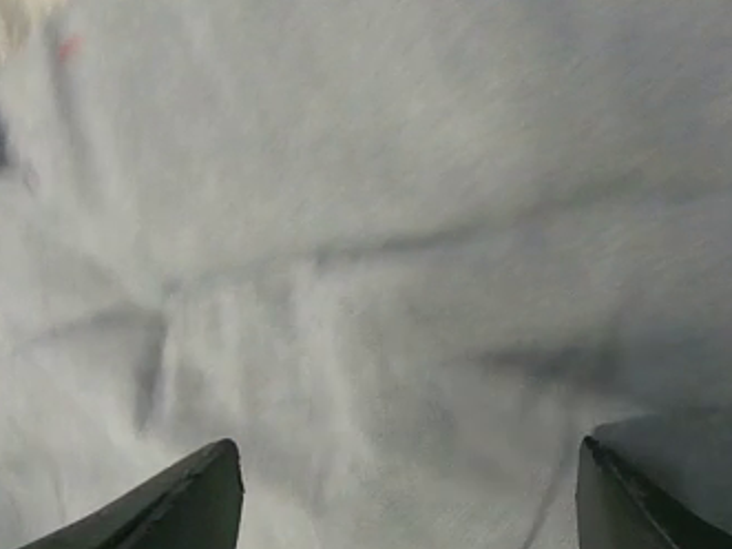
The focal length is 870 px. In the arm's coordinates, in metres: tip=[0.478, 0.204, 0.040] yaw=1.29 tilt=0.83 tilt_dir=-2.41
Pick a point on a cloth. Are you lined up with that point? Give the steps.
Cloth: pixel (430, 156)
Going straight down, the gripper lands at: (485, 418)
Gap right in the image ≈ -0.013 m
Gap up in the image ≈ 0.047 m
Image right, in the arm's axes = (cos(yaw), sin(yaw)) = (cos(1.29), sin(1.29)) = (0.277, 0.961)
Image up, in the arm's axes = (-sin(yaw), cos(yaw)) = (-0.961, 0.277)
Move = gap right × image right + gap up × image up = -0.013 × (0.277, 0.961) + 0.047 × (-0.961, 0.277) = (-0.049, 0.001) m
Goal = tip + move = (0.478, 0.204) + (-0.049, 0.001) = (0.429, 0.205) m
Distance to move = √((-0.049)² + 0.001²) = 0.049 m
Lined up (within 0.02 m)? 0.049 ≥ 0.02, so no
